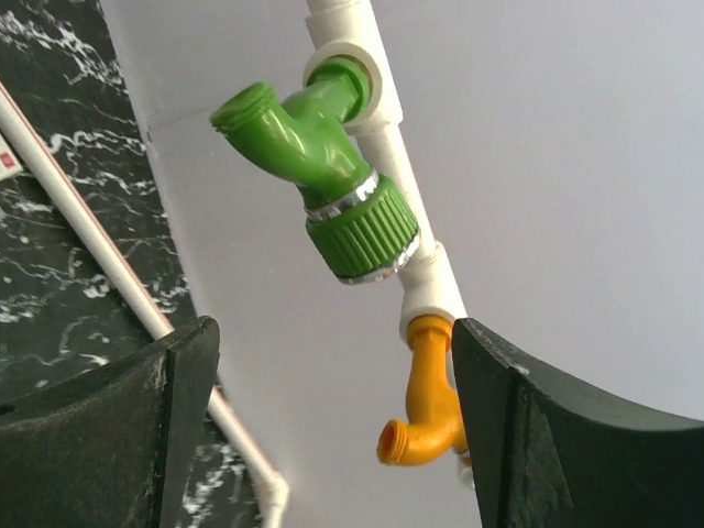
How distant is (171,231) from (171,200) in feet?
0.154

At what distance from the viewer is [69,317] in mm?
499

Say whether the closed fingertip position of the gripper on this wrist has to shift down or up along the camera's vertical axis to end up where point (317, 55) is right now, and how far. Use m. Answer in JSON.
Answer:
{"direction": "up", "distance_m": 0.112}

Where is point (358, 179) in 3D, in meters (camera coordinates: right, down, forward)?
(0.002, -0.029, 0.163)

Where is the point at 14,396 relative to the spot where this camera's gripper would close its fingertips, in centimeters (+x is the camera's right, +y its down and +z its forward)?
(-29.2, 9.8, 27.0)

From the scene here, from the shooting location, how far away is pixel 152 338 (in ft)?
1.994

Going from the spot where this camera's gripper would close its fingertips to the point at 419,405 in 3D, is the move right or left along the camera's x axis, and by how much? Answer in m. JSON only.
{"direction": "right", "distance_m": 0.039}

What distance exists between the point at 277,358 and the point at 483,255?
1.134ft

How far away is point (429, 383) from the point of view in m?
0.245

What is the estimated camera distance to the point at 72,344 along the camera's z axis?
49.2cm

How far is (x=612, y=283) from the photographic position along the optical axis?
628 millimetres

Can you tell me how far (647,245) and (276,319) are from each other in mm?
526

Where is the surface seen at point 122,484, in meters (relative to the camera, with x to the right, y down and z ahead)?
(-0.042, 0.040, 0.086)

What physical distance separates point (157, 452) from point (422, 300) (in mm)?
203

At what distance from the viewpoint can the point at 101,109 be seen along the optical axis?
0.640m

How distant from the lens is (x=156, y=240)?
0.678 metres

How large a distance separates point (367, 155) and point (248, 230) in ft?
1.585

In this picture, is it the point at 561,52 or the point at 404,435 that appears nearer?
the point at 404,435

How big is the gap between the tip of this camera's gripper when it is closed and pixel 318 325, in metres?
0.577

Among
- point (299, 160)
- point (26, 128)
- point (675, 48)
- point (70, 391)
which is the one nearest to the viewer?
point (70, 391)

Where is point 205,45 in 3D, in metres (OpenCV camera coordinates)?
(-0.213, -0.317, 0.695)

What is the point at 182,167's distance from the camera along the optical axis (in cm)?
72.4

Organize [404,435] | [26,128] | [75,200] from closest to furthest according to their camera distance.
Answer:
[404,435], [26,128], [75,200]

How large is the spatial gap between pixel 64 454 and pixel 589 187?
66.6 centimetres

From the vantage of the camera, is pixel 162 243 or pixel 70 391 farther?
pixel 162 243

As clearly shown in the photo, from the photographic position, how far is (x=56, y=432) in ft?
0.219

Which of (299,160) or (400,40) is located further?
(400,40)
